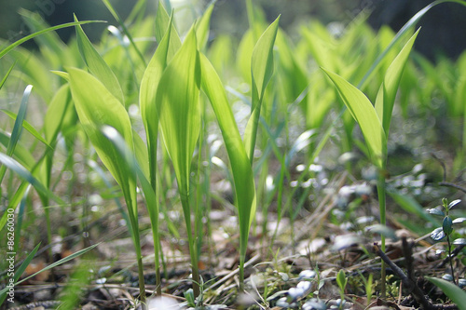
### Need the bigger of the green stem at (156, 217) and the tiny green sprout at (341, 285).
the green stem

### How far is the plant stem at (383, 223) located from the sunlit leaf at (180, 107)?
approximately 16.6 centimeters

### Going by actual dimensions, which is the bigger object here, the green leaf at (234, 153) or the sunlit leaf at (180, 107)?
the green leaf

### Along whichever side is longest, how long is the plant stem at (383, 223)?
approximately 9.4 centimeters

